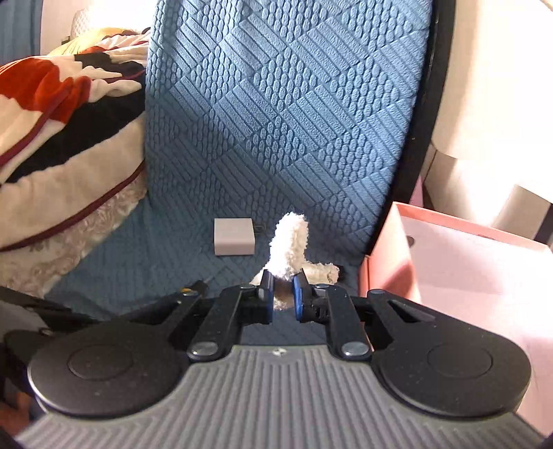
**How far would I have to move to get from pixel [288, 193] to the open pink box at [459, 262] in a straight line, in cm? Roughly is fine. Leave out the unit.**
26

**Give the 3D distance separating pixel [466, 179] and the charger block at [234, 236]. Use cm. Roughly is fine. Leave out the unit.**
97

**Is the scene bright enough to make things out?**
Yes, it's well lit.

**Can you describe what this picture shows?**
A black two-fingered gripper is in front of a crumpled whitish item and a small pale block on a blue textured surface, with a pink open box on the right and striped fabric on the left.

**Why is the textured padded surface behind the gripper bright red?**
It's blue, not red.

